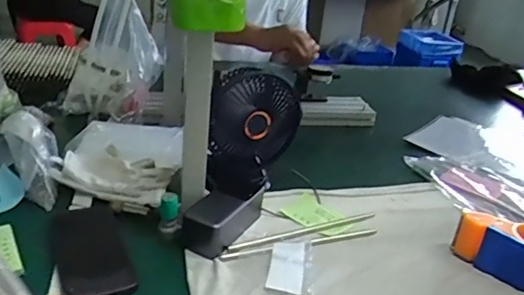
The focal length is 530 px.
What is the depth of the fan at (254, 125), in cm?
78.0
